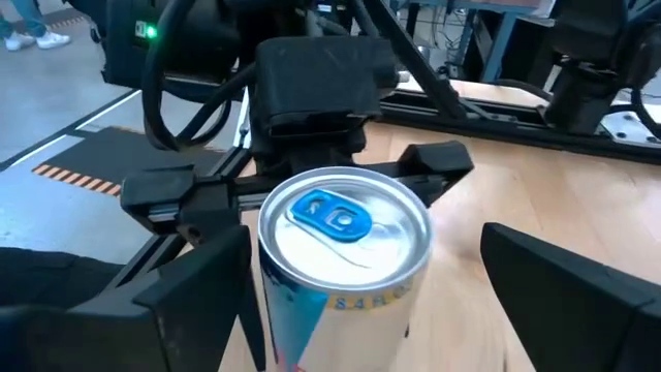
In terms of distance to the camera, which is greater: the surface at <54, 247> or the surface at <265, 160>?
Probably the surface at <54, 247>.

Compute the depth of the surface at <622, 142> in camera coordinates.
Depth: 37.5 cm.

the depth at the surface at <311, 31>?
Looks like 19.5 cm.

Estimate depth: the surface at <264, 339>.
15.5 cm or so.

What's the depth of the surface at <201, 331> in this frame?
The depth is 7.8 cm.

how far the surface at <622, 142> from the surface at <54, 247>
Best guess: 168.6 cm.

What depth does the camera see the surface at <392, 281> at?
Its depth is about 9.3 cm.

